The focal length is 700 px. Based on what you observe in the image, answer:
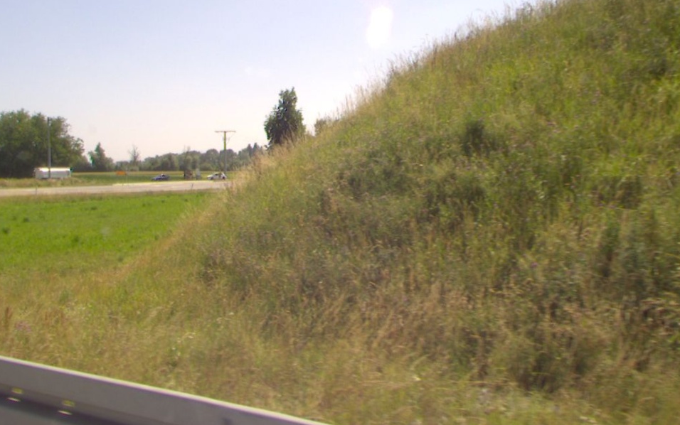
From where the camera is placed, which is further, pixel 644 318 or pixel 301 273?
pixel 301 273

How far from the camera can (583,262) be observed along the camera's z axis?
734 centimetres

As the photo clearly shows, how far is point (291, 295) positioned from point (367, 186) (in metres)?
2.67

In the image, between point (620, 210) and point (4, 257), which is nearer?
point (620, 210)

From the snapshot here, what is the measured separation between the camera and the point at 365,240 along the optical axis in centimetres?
1033

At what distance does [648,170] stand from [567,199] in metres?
0.99

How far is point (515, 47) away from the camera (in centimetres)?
1348

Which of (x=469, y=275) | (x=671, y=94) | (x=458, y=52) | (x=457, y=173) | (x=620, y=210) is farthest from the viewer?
(x=458, y=52)

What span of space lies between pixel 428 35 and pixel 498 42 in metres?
4.68

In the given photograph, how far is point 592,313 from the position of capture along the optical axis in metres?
6.57

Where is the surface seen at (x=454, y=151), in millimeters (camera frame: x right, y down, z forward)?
(1790, -926, 10964)

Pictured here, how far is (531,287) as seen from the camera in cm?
797

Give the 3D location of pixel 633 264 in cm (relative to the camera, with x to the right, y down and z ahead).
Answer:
(286, 48, 691)

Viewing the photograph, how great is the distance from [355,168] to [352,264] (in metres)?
2.76

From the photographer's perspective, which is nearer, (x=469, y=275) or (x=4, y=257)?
(x=469, y=275)

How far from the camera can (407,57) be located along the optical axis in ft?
63.2

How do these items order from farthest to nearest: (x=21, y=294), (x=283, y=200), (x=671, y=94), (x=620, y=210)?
1. (x=21, y=294)
2. (x=283, y=200)
3. (x=671, y=94)
4. (x=620, y=210)

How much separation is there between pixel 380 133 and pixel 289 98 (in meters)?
22.4

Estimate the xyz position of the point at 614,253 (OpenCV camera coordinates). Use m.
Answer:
(3.03, 0.43, 7.80)

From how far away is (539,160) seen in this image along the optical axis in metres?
9.77

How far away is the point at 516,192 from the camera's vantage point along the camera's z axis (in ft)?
30.8

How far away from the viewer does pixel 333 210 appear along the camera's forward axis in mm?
11837

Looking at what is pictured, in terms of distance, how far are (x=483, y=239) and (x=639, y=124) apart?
2.52 m
